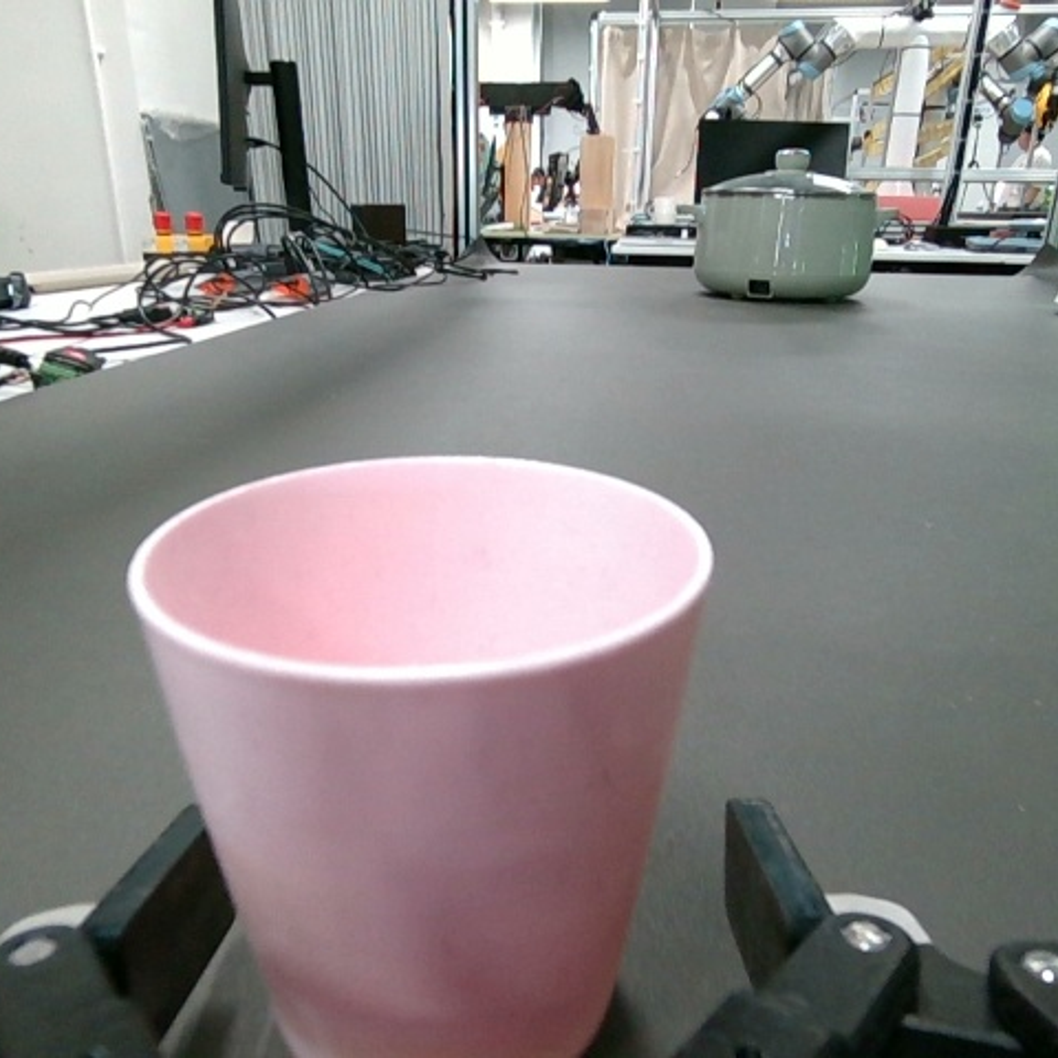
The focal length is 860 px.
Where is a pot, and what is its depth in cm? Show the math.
Pixel: (783, 232)
Edges: (699, 224), (873, 224)
Apparent span = 873 - 699 = 174 px
True span ≈ 23.2 cm
Depth = focal length × true span / apparent span = 860 × 23.2 / 174 = 114.7 cm
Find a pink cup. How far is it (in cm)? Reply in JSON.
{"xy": [450, 783], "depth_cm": 8.5}
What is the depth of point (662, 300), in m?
1.147
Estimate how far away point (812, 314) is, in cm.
103.0
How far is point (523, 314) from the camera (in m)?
1.004
